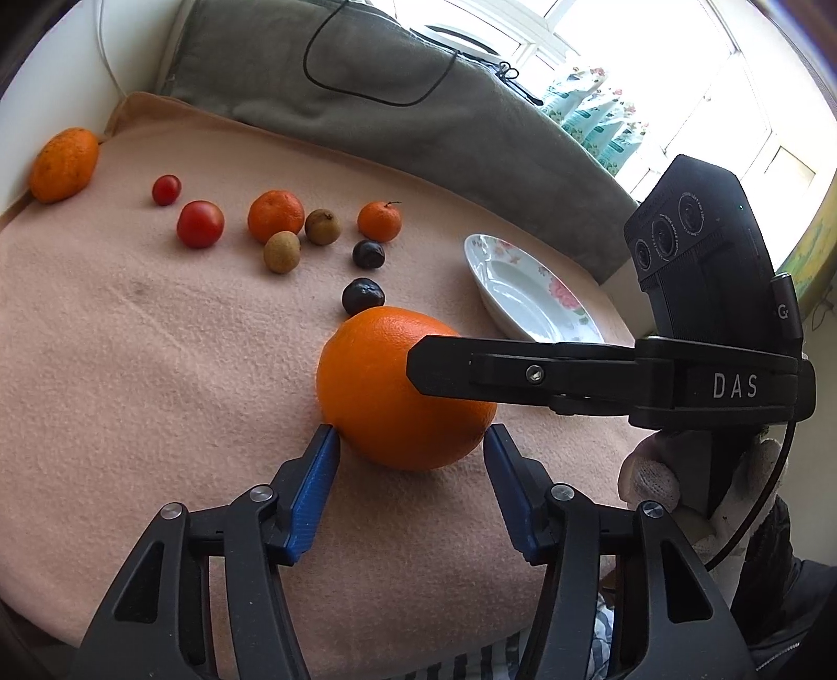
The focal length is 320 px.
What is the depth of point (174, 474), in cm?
9.0
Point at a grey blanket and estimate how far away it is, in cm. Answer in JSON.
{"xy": [475, 140], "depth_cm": 33.6}
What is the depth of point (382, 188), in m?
0.335
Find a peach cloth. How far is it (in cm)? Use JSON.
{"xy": [158, 366], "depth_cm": 11.0}
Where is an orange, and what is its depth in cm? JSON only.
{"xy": [399, 428], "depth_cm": 10.8}
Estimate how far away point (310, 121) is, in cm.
29.2
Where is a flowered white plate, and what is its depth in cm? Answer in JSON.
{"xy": [527, 301], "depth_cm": 32.4}
